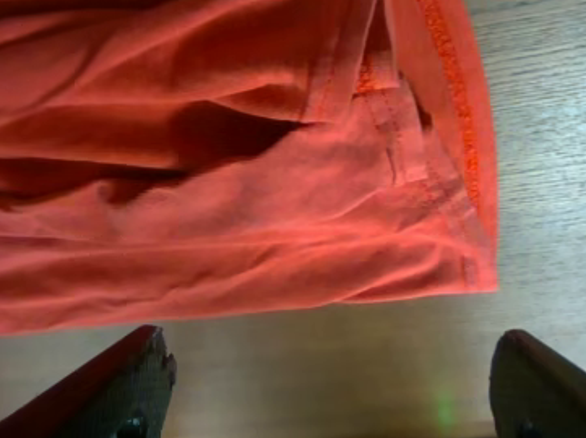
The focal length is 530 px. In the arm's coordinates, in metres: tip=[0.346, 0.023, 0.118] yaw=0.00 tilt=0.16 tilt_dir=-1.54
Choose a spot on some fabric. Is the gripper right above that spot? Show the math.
Fabric: at (156, 125)
Going straight down, the gripper lands at: (329, 112)
Error right in the picture ≈ -0.066 m
Error up in the picture ≈ -0.018 m
Picture right, in the arm's axes = (cos(yaw), sin(yaw)) = (cos(0.00), sin(0.00)) = (1.000, 0.000)
Picture up, in the arm's axes = (-sin(yaw), cos(yaw)) = (0.000, 1.000)
Move = error right × picture right + error up × picture up = -0.066 × (1.000, 0.000) + (-0.018) × (0.000, 1.000) = (-0.066, -0.018) m
Goal = tip + move = (0.346, 0.023) + (-0.066, -0.018) = (0.280, 0.005) m
Distance to move = √((-0.066)² + (-0.018)²) = 0.068 m
Lined up (within 0.02 m)? 0.068 ≥ 0.02, so no
